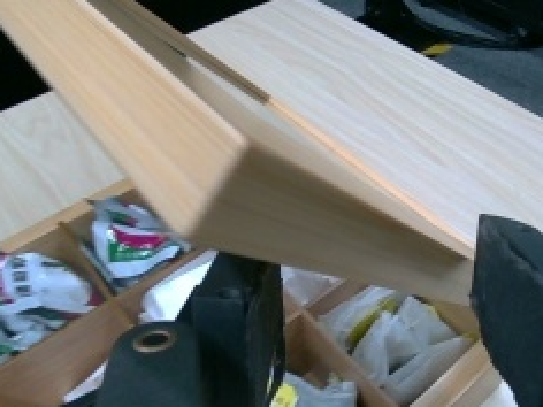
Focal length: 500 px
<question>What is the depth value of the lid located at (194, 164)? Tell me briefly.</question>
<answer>In this image, the depth of the lid located at (194, 164) is roughly 2.2 inches.</answer>
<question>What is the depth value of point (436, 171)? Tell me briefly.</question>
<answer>In this image, the depth of point (436, 171) is roughly 15.9 inches.</answer>
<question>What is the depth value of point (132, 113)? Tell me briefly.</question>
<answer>In this image, the depth of point (132, 113) is roughly 2.4 inches.</answer>
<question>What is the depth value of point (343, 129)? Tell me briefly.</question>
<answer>In this image, the depth of point (343, 129) is roughly 17.8 inches.</answer>
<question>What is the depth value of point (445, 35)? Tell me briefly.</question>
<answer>In this image, the depth of point (445, 35) is roughly 65.3 inches.</answer>
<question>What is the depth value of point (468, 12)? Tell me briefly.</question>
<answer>In this image, the depth of point (468, 12) is roughly 66.9 inches.</answer>
